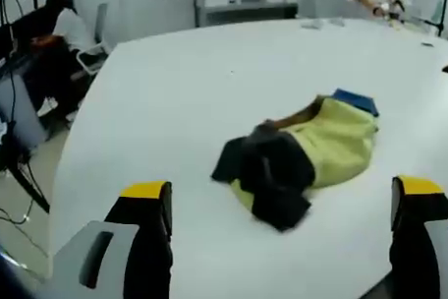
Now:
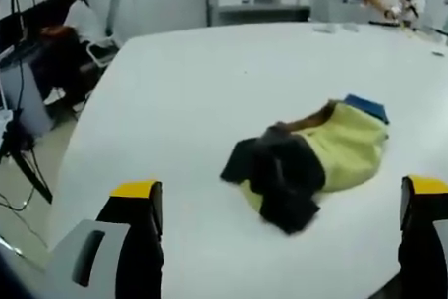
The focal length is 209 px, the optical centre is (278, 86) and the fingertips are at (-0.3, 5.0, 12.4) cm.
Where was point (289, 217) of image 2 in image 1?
[281, 215]
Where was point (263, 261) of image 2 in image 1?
[257, 259]
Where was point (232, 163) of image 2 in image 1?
[222, 163]
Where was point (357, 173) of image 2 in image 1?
[347, 167]
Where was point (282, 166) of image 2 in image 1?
[270, 164]
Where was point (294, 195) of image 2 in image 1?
[284, 192]
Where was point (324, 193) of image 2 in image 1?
[315, 189]
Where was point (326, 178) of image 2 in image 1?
[316, 174]
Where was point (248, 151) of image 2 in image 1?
[236, 151]
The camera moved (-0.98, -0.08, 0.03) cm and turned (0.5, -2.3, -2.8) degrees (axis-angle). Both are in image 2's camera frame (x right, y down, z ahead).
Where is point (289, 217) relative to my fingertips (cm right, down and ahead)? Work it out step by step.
Same point in image 1: (281, 215)
Lens distortion: too large to triangulate
Depth by eye ≈ 21.4 cm
Right of the camera ≈ 1.3 cm
Down from the camera ≈ 15.7 cm
Offset = (right, down, depth) - fingertips = (1.3, 15.7, 21.4) - (-0.3, 5.0, 12.4) = (1.6, 10.7, 9.0) cm
Would the fingertips close on that exact spot? no
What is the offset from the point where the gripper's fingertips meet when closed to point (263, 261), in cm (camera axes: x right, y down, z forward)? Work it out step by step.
Same point in image 1: (257, 259)
Lens distortion: too large to triangulate
Depth by eye ≈ 18.1 cm
Right of the camera ≈ -1.7 cm
Down from the camera ≈ 20.5 cm
Offset = (right, down, depth) - fingertips = (-1.7, 20.5, 18.1) - (-0.3, 5.0, 12.4) = (-1.4, 15.5, 5.7) cm
Would the fingertips close on that exact spot? no
